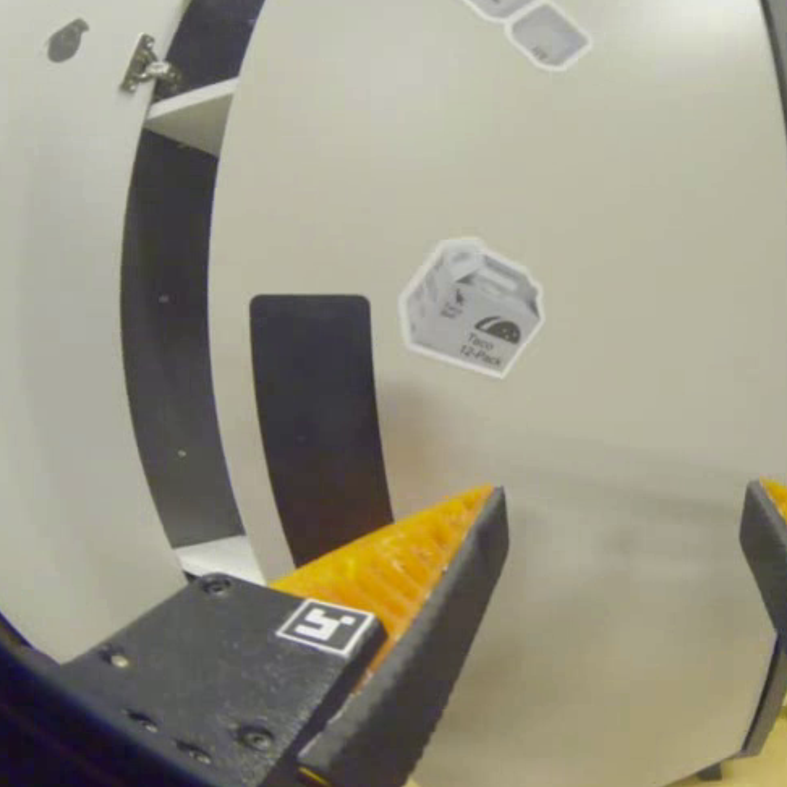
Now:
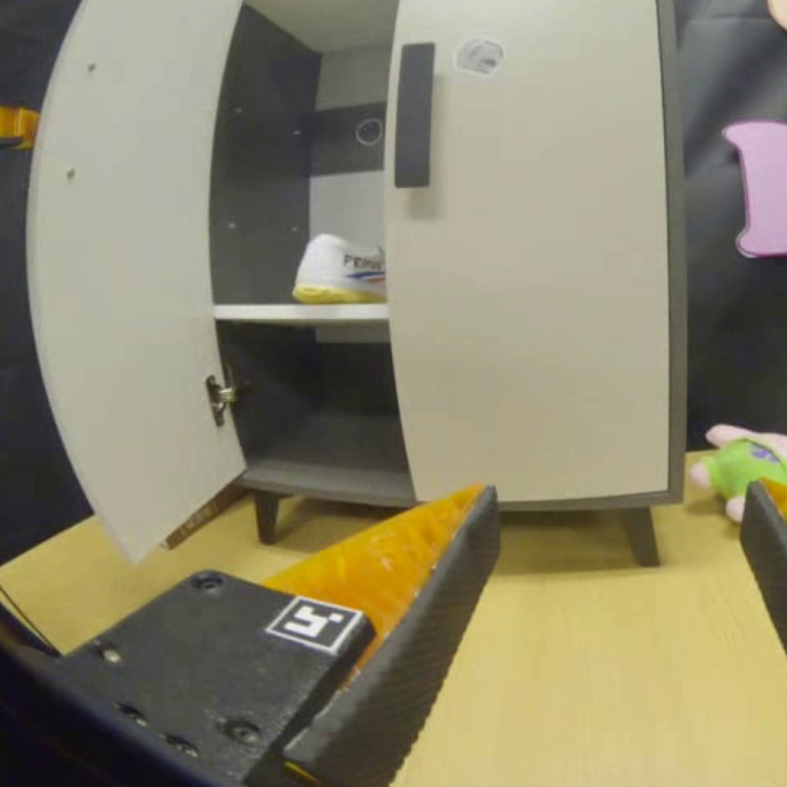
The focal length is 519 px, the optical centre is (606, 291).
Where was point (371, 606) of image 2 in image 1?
on the gripper
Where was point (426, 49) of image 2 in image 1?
[356, 307]
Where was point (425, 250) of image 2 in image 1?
hidden
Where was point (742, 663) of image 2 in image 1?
out of view
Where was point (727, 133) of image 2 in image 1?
out of view
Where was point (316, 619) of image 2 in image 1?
on the gripper
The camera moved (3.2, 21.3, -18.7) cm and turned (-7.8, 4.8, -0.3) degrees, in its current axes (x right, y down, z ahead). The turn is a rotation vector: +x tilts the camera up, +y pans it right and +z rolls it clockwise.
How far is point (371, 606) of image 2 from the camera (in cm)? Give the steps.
Same point in image 1: it moves with the camera, so can't triangulate
Depth by eye: about 7.9 cm
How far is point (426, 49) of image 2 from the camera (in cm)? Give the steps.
Same point in image 1: (356, 307)
Lens distortion: too large to triangulate
Depth by eye: about 37.6 cm
